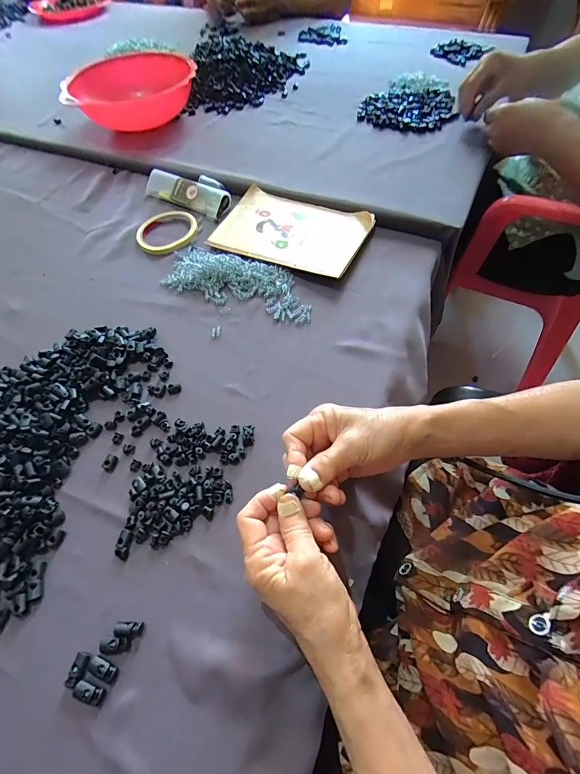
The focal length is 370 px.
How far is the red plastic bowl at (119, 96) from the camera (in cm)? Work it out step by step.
Edges: (60, 90), (191, 90)
Actual span ≈ 27.0 cm
Apparent span = 191 - 60 = 131 px
Distance from the camera = focal length × actual span / apparent span = 370 × 27.0 / 131 = 76.3 cm
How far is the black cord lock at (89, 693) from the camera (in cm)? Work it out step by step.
Edges: (73, 687), (103, 700)
Actual span ≈ 2.3 cm
Apparent span = √((103 - 73)² + (700 - 687)²) = 33 px
Distance from the camera = focal length × actual span / apparent span = 370 × 2.3 / 33 = 25.8 cm
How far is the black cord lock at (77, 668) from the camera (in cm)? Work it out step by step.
Edges: (85, 652), (69, 688)
Actual span ≈ 2.9 cm
Apparent span = √((85 - 69)² + (688 - 652)²) = 39 px
Distance from the camera = focal length × actual span / apparent span = 370 × 2.9 / 39 = 27.5 cm
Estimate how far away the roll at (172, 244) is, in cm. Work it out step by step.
Edges: (138, 244), (196, 219)
Actual span ≈ 9.8 cm
Apparent span = √((196 - 138)² + (244 - 219)²) = 63 px
Distance from the camera = focal length × actual span / apparent span = 370 × 9.8 / 63 = 57.6 cm
